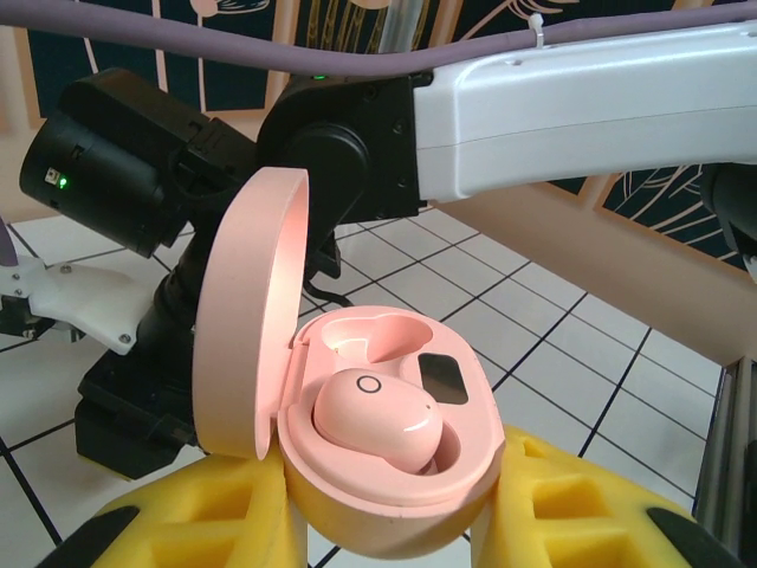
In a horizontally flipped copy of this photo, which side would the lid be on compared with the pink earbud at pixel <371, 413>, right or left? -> right
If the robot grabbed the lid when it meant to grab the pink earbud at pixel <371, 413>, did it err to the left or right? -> left
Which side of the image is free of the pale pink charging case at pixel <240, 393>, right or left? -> right
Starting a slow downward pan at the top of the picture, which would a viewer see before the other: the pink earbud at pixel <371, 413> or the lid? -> the lid
